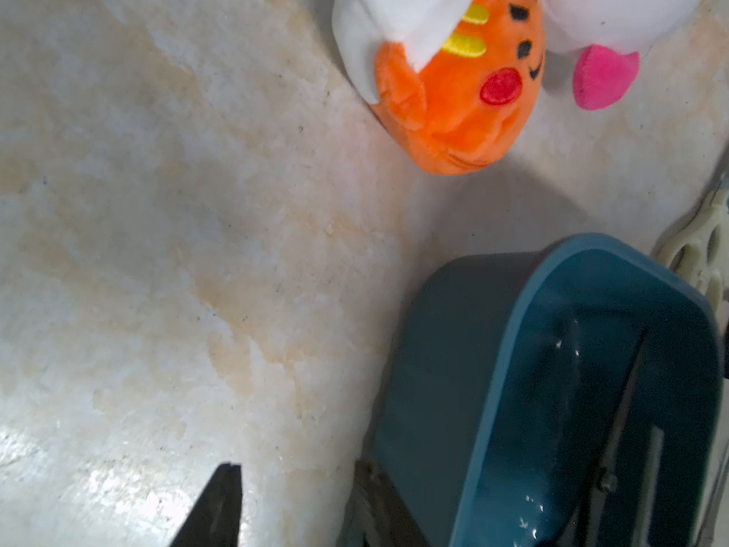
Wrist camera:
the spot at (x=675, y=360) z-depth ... 221 mm
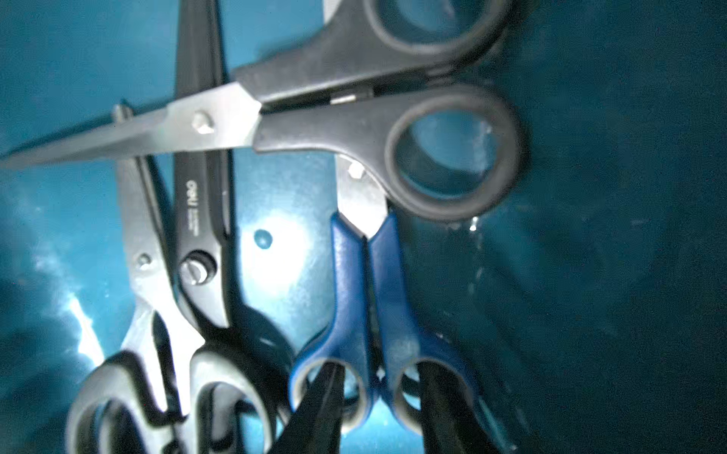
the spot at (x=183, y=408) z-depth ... 106 mm
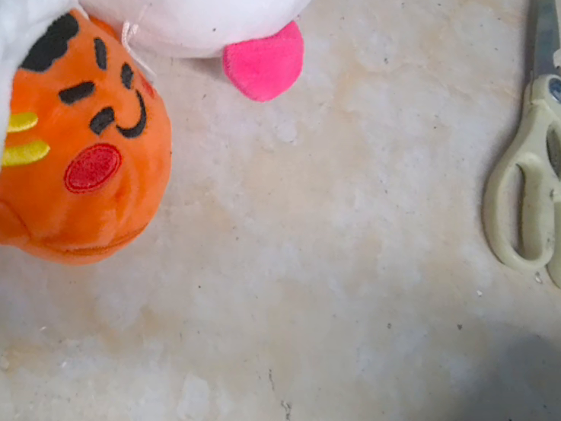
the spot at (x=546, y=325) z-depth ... 336 mm
